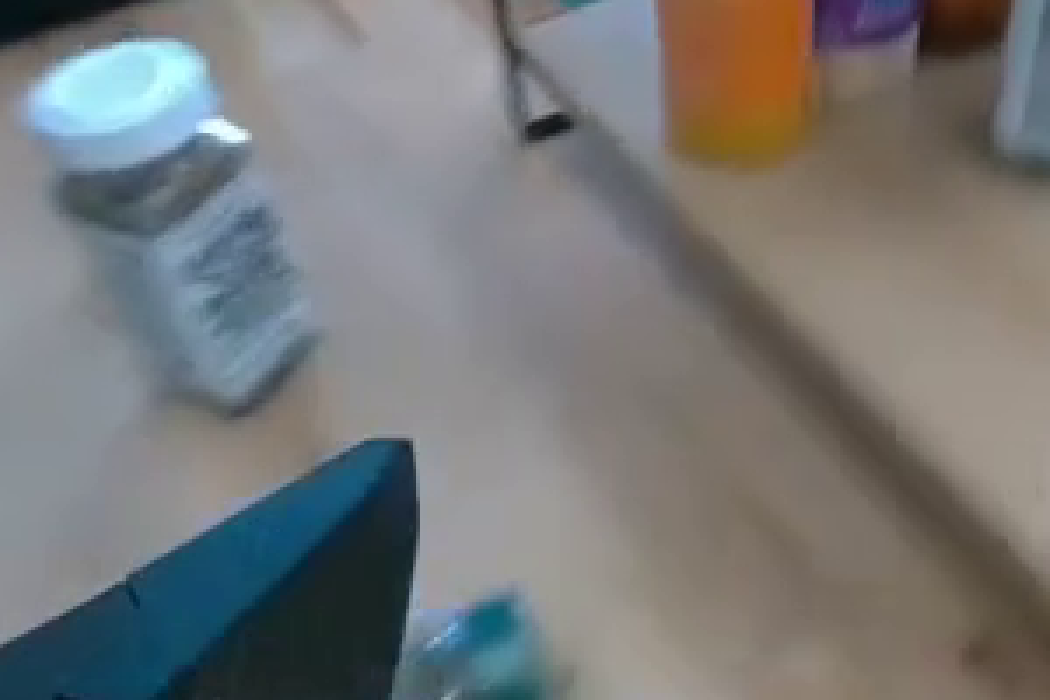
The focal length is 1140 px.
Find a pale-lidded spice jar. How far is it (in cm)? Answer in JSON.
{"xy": [162, 194], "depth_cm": 29.8}
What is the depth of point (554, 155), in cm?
44.0
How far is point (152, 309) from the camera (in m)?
0.32
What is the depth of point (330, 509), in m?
0.09
